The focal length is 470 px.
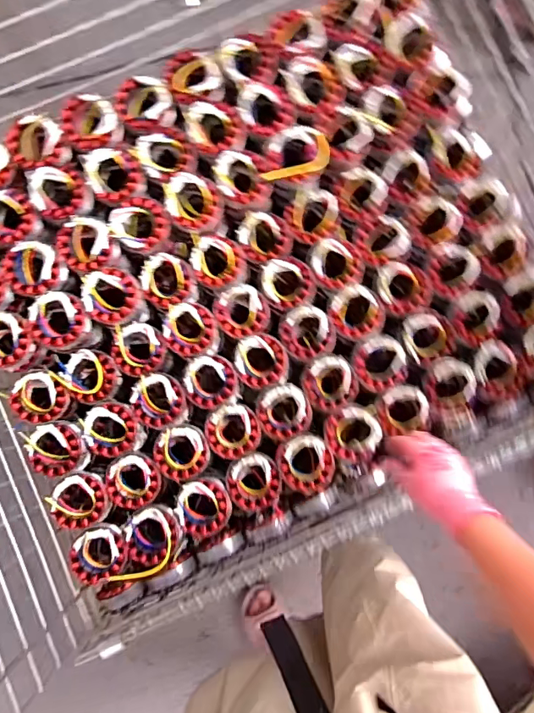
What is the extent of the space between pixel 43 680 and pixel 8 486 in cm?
24.9

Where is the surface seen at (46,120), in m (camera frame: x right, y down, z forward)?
(-0.341, -0.364, 0.740)

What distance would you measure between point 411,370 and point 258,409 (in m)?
0.259

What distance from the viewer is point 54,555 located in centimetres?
70.2

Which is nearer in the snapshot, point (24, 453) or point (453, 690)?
point (453, 690)

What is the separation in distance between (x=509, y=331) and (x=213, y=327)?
1.661 feet

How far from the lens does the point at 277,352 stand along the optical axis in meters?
0.774

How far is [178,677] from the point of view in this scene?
3.730 feet

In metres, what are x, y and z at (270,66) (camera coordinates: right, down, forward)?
(0.006, -0.474, 0.788)

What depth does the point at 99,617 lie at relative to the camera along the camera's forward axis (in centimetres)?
75.1

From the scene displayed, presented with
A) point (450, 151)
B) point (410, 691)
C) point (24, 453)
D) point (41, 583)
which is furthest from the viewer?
point (450, 151)

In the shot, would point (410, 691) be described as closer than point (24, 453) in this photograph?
Yes

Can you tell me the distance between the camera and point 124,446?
754 millimetres

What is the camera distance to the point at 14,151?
0.761m

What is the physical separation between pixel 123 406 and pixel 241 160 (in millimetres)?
435

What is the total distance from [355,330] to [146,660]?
923 mm

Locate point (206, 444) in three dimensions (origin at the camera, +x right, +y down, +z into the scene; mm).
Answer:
(-97, 142, 762)

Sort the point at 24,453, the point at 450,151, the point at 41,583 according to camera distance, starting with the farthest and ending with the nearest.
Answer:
1. the point at 450,151
2. the point at 24,453
3. the point at 41,583

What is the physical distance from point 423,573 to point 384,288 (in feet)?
2.727

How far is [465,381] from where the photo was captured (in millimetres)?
791

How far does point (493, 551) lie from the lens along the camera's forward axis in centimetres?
44.3

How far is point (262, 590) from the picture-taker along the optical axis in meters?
1.100

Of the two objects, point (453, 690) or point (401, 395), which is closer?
point (453, 690)
